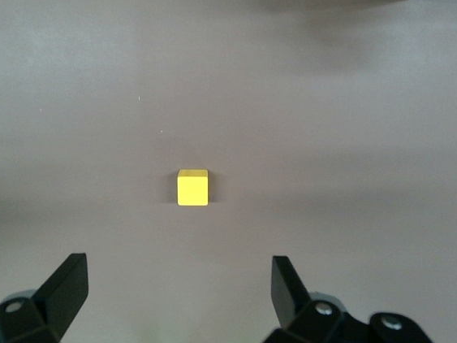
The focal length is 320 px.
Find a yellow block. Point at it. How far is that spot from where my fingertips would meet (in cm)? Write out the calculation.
Where the fingertips would meet: at (182, 263), depth ≈ 16.4 cm
Yellow block: at (193, 187), depth ≈ 51.4 cm
Forward = object depth - fingertip depth = 51.4 - 16.4 = 35.0 cm
Right of the fingertips ≈ -0.5 cm
Down from the fingertips ≈ 0.2 cm
Distance = √(forward² + right² + down²) = √(35.0² + (-0.5)² + 0.2²) = 35.0 cm
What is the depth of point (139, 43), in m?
0.519
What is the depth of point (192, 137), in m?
0.548
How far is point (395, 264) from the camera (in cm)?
58.5
